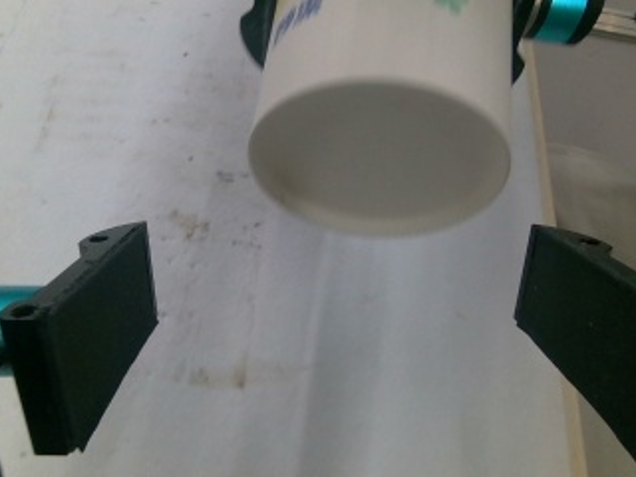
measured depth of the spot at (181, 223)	20.4 centimetres
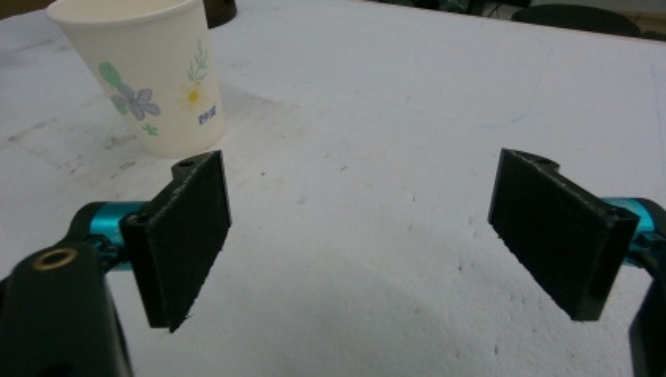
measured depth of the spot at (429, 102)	23.6 centimetres
